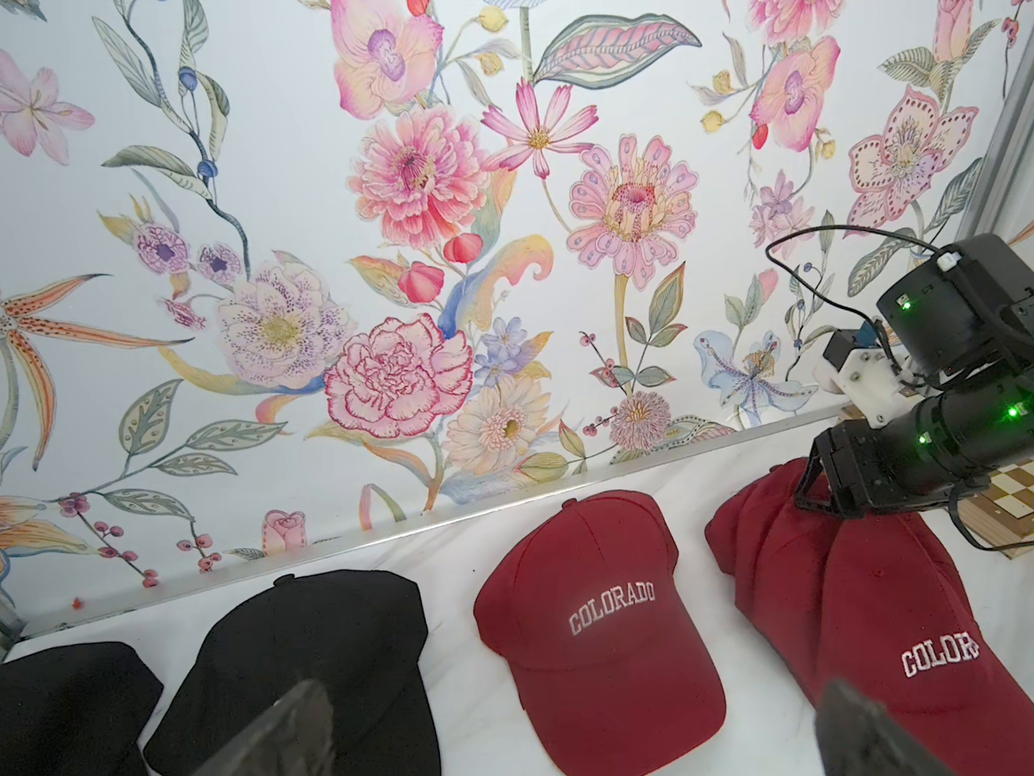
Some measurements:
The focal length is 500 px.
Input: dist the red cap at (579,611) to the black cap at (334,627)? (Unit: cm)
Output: 19 cm
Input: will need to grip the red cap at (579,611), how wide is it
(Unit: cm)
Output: 15 cm
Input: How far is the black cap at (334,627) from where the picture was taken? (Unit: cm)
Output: 38 cm
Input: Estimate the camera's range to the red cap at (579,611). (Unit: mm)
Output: 392 mm
